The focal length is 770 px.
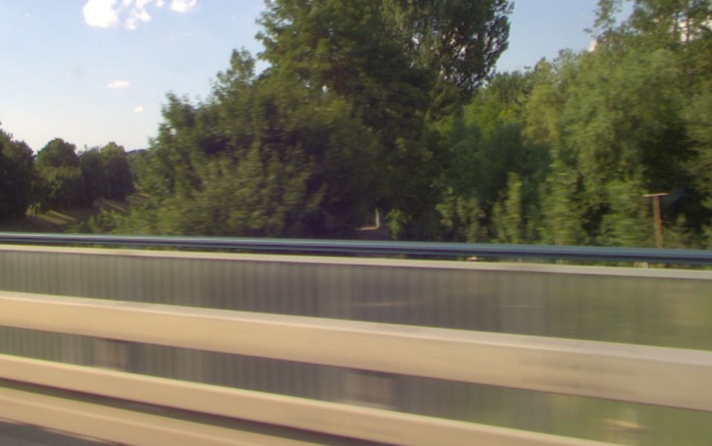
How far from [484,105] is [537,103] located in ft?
11.6

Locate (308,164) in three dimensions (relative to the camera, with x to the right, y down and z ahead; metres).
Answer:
(-1.65, -1.90, 26.11)

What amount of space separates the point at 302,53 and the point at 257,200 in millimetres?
21295

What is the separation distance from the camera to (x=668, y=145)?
44.4 meters

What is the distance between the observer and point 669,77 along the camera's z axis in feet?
138

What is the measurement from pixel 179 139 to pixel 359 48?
56.1 feet

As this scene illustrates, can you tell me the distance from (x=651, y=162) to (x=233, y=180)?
2768 centimetres

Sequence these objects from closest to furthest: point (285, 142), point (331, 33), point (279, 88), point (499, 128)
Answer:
1. point (285, 142)
2. point (279, 88)
3. point (331, 33)
4. point (499, 128)

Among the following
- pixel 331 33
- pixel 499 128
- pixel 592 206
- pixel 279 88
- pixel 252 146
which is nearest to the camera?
pixel 252 146

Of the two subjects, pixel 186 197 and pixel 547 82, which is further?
pixel 547 82

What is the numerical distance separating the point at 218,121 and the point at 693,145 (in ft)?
95.0

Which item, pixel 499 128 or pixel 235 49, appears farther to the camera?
pixel 499 128

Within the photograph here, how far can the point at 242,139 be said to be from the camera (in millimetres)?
25798

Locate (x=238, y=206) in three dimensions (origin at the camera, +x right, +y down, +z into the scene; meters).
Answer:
(-3.37, -0.43, 21.72)

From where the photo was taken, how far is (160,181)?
2761 centimetres

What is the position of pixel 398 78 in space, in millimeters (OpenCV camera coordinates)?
(2280, -7847, 44046)

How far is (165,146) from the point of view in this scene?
87.6 feet

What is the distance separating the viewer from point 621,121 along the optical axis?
43.4 m

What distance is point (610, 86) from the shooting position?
40685 mm

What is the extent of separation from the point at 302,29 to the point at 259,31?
2.45 meters

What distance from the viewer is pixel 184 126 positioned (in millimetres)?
26661

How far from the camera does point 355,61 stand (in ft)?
135

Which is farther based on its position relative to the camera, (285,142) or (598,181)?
(598,181)
